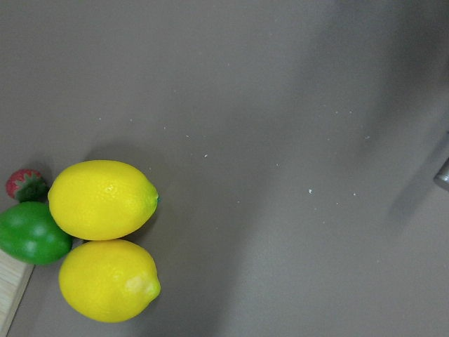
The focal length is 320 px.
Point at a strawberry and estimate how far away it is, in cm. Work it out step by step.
Pixel: (25, 185)
Edges: (25, 169), (28, 201)
Size in pixels = √((28 - 25)² + (201 - 169)²) = 32 px
True size ≈ 2.9 cm
Distance = focal length · true size / size in pixels = 320 · 2.9 / 32 = 29.0 cm
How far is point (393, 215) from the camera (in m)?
0.28
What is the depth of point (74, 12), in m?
0.30
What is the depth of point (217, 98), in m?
0.29
